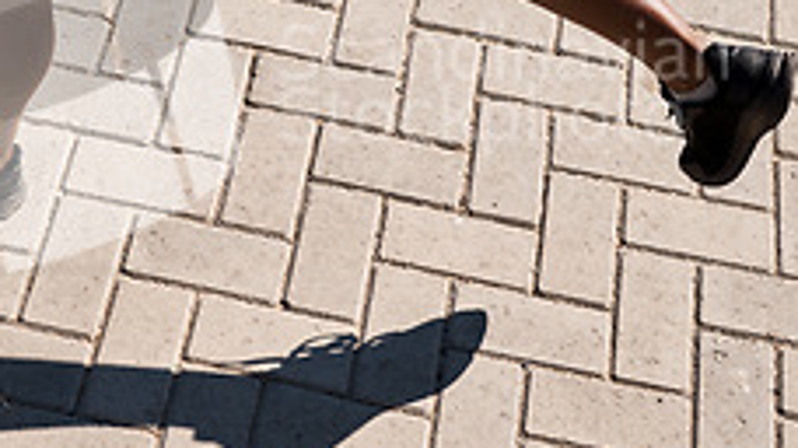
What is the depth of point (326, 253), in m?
3.121
